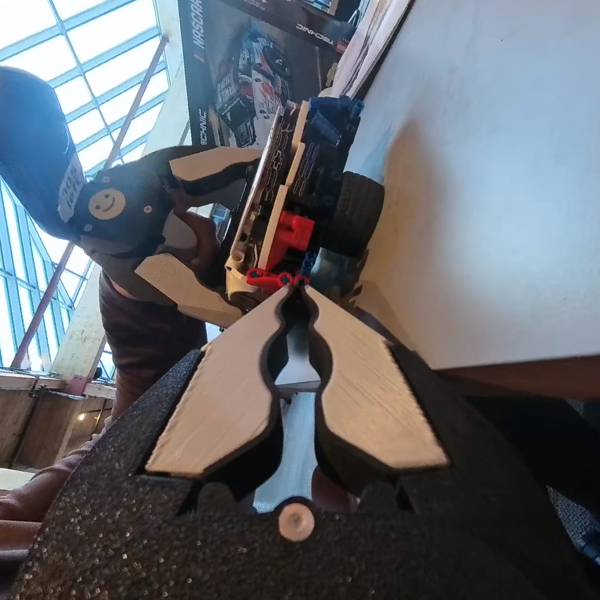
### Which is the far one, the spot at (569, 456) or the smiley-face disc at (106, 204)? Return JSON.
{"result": "spot at (569, 456)"}

